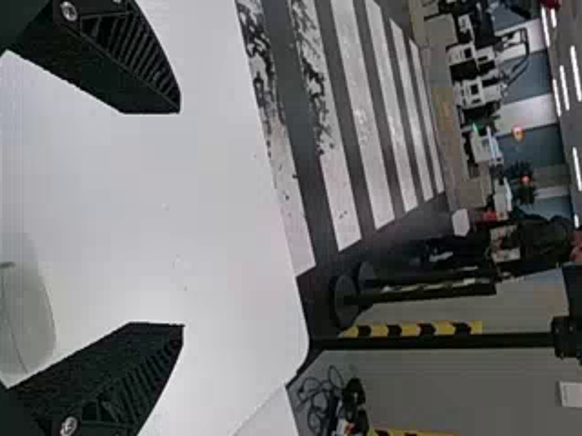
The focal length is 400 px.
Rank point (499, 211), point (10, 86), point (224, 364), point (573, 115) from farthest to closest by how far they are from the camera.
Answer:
1. point (499, 211)
2. point (573, 115)
3. point (224, 364)
4. point (10, 86)

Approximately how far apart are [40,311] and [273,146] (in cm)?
177.3

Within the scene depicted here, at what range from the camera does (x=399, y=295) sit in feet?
7.126

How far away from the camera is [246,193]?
548 millimetres

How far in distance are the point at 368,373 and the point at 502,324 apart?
83.7 cm

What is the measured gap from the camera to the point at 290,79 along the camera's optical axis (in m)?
2.268

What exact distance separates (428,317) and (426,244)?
2.231m

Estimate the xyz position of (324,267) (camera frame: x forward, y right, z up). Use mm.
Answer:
(2309, 201, -293)

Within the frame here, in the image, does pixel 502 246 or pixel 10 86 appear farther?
pixel 502 246

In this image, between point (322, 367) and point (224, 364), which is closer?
point (224, 364)

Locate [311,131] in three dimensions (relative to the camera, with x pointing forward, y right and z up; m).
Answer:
(2.414, 0.132, 0.529)

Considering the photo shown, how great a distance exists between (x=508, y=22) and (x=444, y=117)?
19.120ft

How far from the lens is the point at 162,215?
1.401 feet

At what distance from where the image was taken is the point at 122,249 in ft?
1.258

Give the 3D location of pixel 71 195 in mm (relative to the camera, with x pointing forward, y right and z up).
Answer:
(352, -184, 19)

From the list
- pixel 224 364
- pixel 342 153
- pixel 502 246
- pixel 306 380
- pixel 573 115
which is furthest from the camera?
pixel 573 115

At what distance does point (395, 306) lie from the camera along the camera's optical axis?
8.384 feet

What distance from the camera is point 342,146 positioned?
278.7 centimetres

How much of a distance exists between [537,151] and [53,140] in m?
13.943

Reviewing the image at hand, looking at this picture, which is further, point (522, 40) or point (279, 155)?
point (522, 40)

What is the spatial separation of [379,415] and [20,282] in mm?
2428

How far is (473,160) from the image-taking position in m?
8.430

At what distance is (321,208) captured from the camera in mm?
2365
